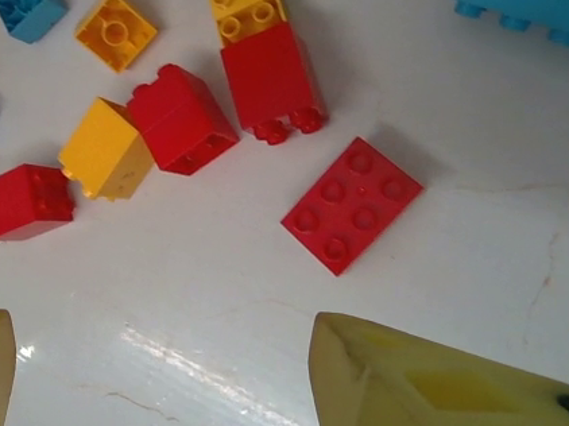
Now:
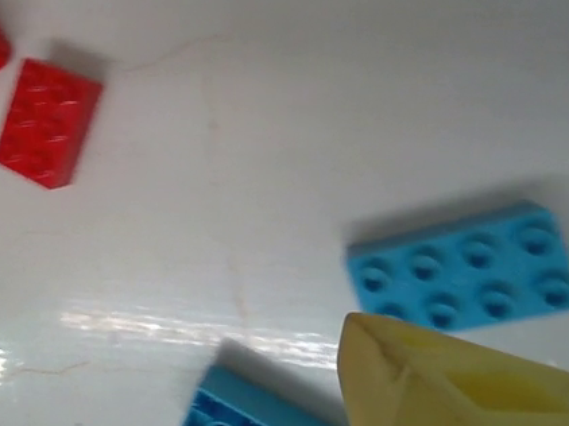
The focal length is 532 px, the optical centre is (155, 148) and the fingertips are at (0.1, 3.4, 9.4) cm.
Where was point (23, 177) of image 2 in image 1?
[309, 252]
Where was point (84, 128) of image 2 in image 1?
[386, 225]
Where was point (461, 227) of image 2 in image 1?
out of view
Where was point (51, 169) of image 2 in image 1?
[344, 256]
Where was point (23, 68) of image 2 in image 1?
[350, 145]
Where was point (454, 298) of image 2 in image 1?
out of view
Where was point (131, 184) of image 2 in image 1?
[418, 300]
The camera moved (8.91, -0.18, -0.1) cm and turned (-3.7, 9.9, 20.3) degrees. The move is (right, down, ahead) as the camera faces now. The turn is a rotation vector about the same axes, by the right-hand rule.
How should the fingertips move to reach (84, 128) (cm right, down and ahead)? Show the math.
Match in image 1: (386, 225)
Lens distortion: small
With the camera's turn undone = (386, 225) rotated by (3.7, -9.9, -20.3) degrees = (290, 123)
Shift in x = 290 - 84 = 206 px
Pixels from centre = 290 - 155 = 135 px
Depth = (focal length * move right - pixels from centre * move ahead) / shift = (532 * 8.91 - 135 * (-0.1)) / 206 = (4740.12 - (-13.5)) / 206 = 4753.62 / 206 = 23.1 cm
Right of the camera = (x - centre x) * depth / focal length = (84 - 155) * 23.1 / 532 = -3.1 cm
Down from the camera = (y - centre y) * depth / focal length = (128 - 148) * 23.1 / 532 = -0.9 cm
From the fingertips = (right, down, depth) - fingertips = (-3.1, -0.9, 23.1) - (0.1, 3.4, 9.4) = (-3.2, -4.3, 13.7) cm
Between the fingers? no
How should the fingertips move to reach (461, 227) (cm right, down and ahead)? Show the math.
Match in image 1: out of view, so can't triangulate
Depth: about 17.3 cm
Right of the camera: about 10.1 cm
Down from the camera: about 2.6 cm
From the fingertips = (right, down, depth) - fingertips = (10.1, 2.6, 17.3) - (0.1, 3.4, 9.4) = (10.0, -0.8, 7.9) cm
Between the fingers? no
